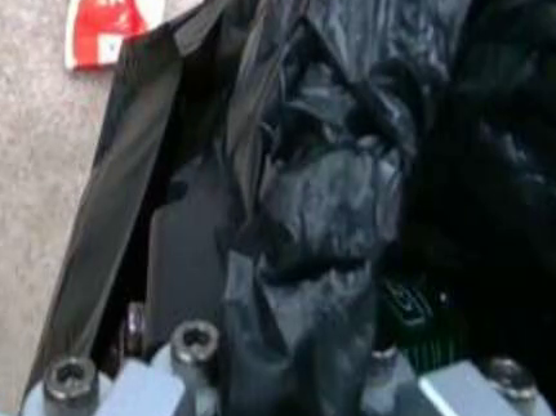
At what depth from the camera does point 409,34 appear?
0.376ft

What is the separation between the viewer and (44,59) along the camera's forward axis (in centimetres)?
59.6

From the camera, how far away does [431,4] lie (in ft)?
0.38

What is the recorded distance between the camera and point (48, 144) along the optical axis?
1.798 feet

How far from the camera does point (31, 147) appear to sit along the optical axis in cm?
53.8

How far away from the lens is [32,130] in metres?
0.55

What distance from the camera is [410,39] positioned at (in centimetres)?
11.5

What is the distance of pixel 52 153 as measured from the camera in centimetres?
54.5
